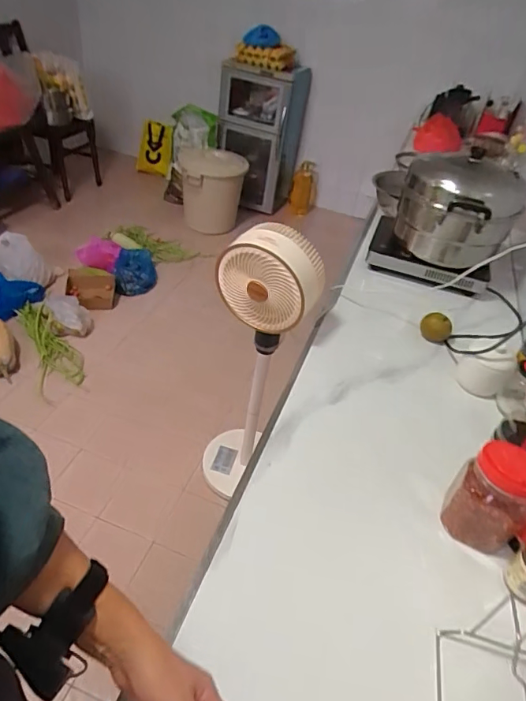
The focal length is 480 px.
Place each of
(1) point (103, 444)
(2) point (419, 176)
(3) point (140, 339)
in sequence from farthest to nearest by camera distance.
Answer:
(3) point (140, 339) > (1) point (103, 444) > (2) point (419, 176)

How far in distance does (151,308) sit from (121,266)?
0.915 feet

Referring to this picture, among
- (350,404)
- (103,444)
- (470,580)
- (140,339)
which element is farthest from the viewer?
(140,339)

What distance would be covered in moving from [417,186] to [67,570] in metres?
1.223

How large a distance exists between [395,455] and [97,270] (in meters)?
1.866

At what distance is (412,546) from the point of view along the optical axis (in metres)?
0.821

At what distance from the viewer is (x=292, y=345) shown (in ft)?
4.201

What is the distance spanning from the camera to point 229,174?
241.5 centimetres

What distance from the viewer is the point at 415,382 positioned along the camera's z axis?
3.433 ft

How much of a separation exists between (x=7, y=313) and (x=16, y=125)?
1063 mm

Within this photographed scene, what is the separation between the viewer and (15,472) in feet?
1.348

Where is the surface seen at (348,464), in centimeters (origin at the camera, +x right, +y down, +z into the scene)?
(16.0, 21.4, 89.5)

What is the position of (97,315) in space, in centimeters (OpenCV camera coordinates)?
(-75.7, -15.8, 216.0)

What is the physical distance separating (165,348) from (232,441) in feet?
2.051

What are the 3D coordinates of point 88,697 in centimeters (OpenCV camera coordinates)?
(-42.1, 83.8, 114.2)

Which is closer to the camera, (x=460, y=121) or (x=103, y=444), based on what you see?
(x=103, y=444)

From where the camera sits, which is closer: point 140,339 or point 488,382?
point 488,382

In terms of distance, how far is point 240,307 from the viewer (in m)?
1.114

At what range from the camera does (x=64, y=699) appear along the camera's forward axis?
112.7 cm

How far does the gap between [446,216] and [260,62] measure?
5.065ft

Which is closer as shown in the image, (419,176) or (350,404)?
(350,404)

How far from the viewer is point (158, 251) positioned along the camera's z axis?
254.1cm

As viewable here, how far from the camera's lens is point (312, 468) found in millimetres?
897
